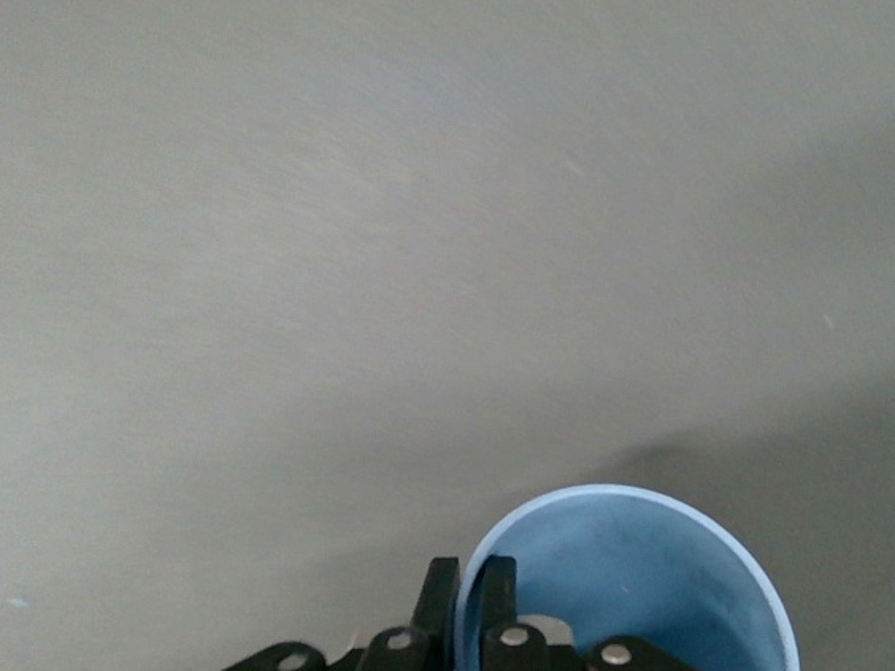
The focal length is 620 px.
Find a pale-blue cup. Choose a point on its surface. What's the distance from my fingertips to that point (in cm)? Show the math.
Where the fingertips would meet: pixel (474, 620), depth ≈ 16.4 cm
Pale-blue cup: pixel (635, 579), depth ≈ 17.8 cm
Ahead = object depth - fingertip depth = 17.8 - 16.4 = 1.4 cm
Right of the fingertips ≈ 4.6 cm
Down from the fingertips ≈ -0.6 cm
Distance = √(ahead² + right² + down²) = √(1.4² + 4.6² + (-0.6)²) = 4.8 cm
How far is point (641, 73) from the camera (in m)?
0.169
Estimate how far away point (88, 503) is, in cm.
27.1
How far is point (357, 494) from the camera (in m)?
0.236
